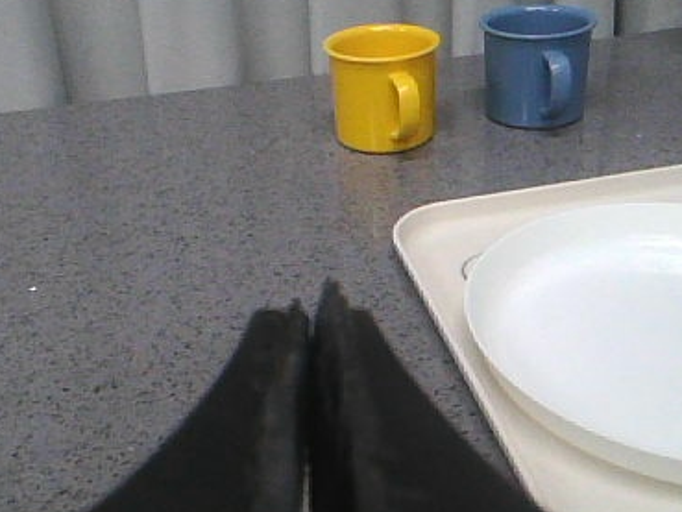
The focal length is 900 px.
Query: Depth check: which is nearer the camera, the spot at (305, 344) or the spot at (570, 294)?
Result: The spot at (305, 344).
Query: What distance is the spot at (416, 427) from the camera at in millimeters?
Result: Roughly 90 mm.
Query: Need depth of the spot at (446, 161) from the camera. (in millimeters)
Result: Roughly 587 mm.
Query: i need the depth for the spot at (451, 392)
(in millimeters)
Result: Roughly 387 mm.
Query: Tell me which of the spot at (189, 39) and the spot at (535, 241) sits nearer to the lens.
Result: The spot at (535, 241).
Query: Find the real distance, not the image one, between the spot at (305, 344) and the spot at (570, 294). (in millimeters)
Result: Roughly 345 mm.
